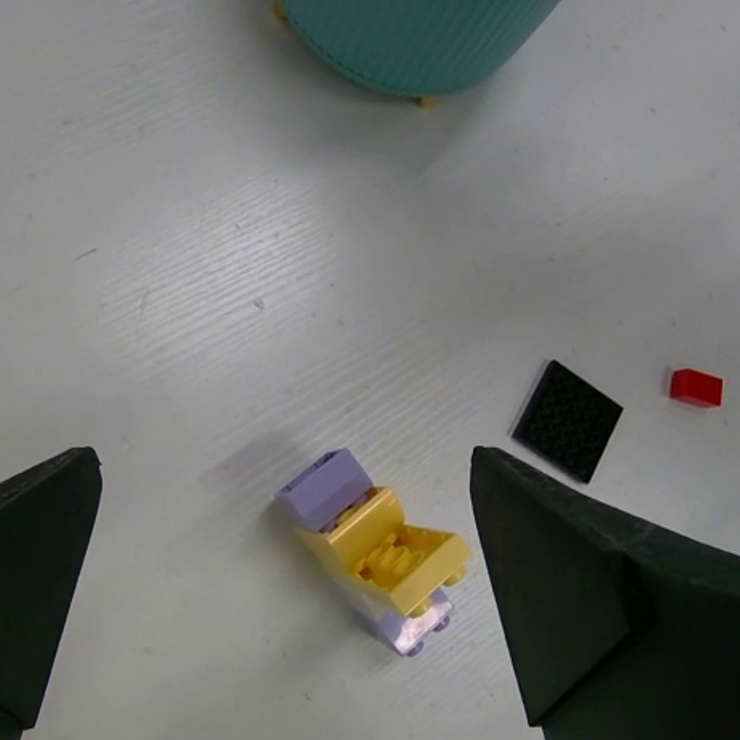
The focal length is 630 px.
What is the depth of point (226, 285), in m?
0.298
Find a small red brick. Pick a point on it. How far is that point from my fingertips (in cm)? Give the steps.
Where the fingertips would meet: pixel (280, 460), depth ≈ 14.9 cm
Small red brick: pixel (692, 387), depth ≈ 33.7 cm
Ahead = object depth − fingertip depth = 33.7 − 14.9 = 18.8 cm
Right of the fingertips ≈ 21.7 cm
Down from the fingertips ≈ -1.9 cm
Straight-line distance = √(ahead² + right² + down²) = √(18.8² + 21.7² + (-1.9)²) = 28.8 cm
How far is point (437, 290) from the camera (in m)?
0.322
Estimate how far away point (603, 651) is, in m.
0.084
